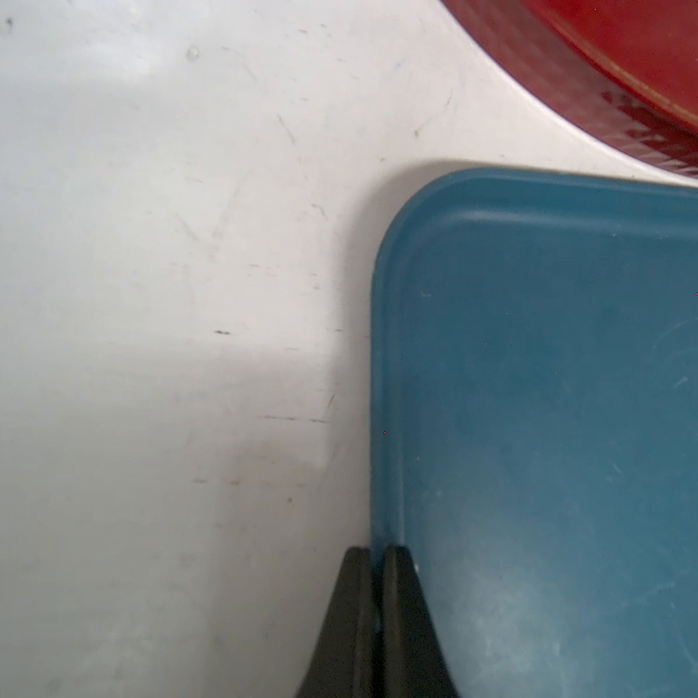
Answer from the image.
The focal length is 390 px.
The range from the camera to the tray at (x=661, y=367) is 11.8 centimetres.
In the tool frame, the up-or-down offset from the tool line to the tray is 2.8 centimetres up.
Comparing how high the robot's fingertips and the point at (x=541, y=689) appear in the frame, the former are higher.
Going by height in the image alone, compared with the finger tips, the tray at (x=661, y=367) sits higher.
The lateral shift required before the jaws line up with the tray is 8.3 centimetres to the right.
